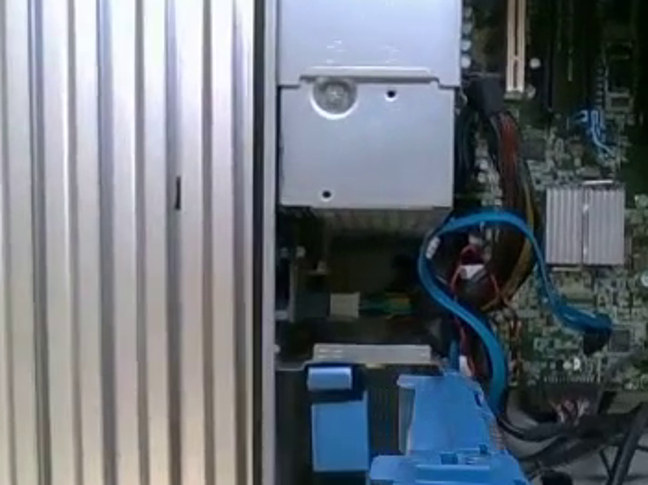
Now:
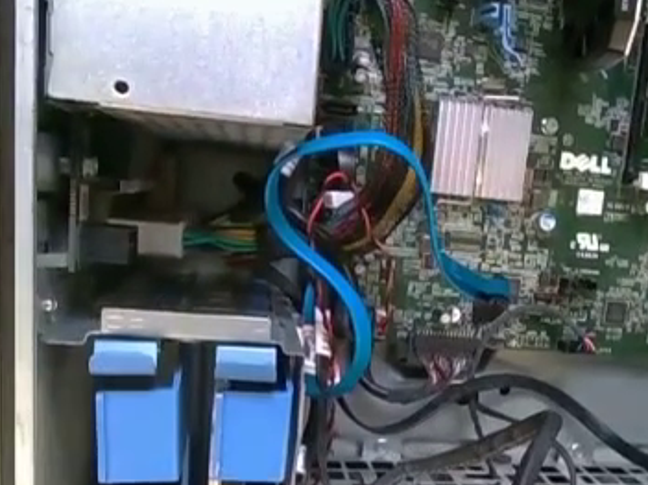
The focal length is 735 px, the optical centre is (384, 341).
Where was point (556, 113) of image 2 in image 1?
[646, 190]
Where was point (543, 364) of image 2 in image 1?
out of view
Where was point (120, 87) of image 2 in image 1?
[326, 194]
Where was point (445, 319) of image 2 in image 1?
[567, 367]
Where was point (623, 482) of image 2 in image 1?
out of view
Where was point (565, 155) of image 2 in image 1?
out of view
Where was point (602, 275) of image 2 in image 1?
out of view
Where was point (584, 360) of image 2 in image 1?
out of view
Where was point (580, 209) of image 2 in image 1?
out of view
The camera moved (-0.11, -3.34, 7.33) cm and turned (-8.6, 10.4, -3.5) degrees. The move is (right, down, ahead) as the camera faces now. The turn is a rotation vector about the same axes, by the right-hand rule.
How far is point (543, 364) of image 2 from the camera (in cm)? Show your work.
Match in image 1: out of view, so can't triangulate
Estimated depth ≈ 37.6 cm
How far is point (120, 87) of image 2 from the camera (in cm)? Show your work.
Match in image 1: (326, 194)
Lens distortion: small
Corrected for the turn = (326, 194) rotated by (8.6, -10.4, 3.5) degrees = (196, 60)
Disparity in x = 196 − 120 = 76 px
Pixels from centre = 196 − 384 = -188 px
Depth = (focal length × move right − pixels from centre × move ahead) / disparity = (735 × (-0.11) − (-188) × 7.33) / 76 = (-80.85 − (-1378.04)) / 76 = 1297.19 / 76 = 17.1 cm
